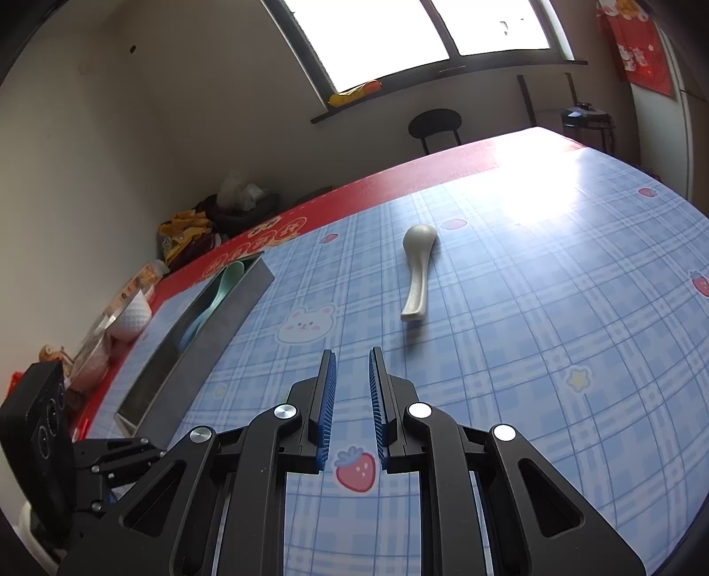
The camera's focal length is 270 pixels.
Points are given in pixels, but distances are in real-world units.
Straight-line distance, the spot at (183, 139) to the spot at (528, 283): 165.3 centimeters.
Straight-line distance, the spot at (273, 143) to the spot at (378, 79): 60.4 centimeters.
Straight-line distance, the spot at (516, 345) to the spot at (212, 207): 131.6 centimeters.
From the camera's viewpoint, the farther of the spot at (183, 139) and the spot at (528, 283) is the spot at (183, 139).
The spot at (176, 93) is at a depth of 95.4 centimeters.
